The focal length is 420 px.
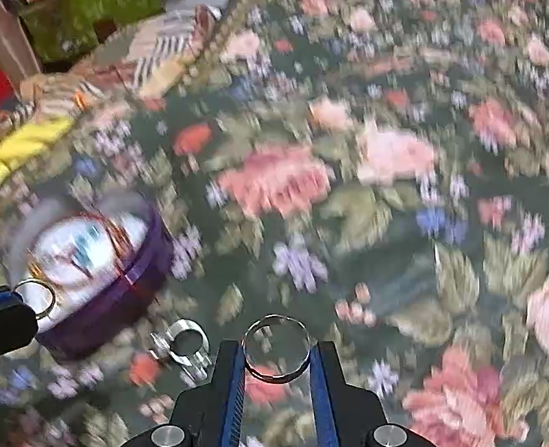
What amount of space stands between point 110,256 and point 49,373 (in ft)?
0.25

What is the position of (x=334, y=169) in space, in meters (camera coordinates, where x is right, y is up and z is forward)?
(0.034, 0.031, 0.242)

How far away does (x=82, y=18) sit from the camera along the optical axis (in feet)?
4.27

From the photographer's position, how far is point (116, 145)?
323mm

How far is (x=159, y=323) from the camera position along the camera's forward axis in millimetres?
218

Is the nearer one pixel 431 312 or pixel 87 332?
pixel 431 312

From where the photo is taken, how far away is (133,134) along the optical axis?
0.33 m

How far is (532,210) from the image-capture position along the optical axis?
0.19m

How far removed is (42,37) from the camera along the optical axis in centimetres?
141.9

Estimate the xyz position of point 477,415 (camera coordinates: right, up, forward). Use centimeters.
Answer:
(8.6, -8.0, 15.1)

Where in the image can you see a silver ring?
[277, 338]

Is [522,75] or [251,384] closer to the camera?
[251,384]

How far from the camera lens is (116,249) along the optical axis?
223mm

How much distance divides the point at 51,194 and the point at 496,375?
318 mm

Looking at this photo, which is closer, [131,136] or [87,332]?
[87,332]

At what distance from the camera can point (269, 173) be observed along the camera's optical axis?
0.24 m

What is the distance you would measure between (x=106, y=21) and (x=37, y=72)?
25.18 inches

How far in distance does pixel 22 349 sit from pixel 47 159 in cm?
19.2
